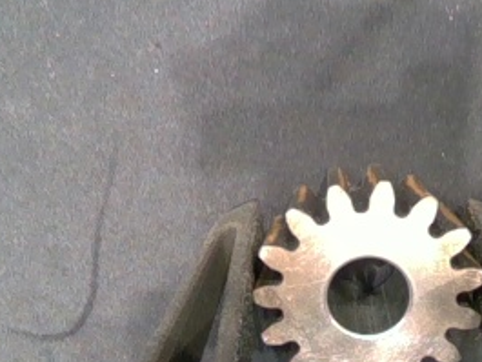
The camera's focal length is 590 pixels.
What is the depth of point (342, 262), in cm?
10.8
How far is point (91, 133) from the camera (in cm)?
12.6
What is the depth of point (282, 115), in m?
0.123
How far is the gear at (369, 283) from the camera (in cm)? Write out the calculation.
True size ≈ 3.4 cm
Endpoints: (280, 275), (467, 292)
Apparent size = √((467 − 280)² + (292 − 275)²) = 188 px
Distance from the camera = focal length × true size / apparent size = 590 × 3.4 / 188 = 10.7 cm
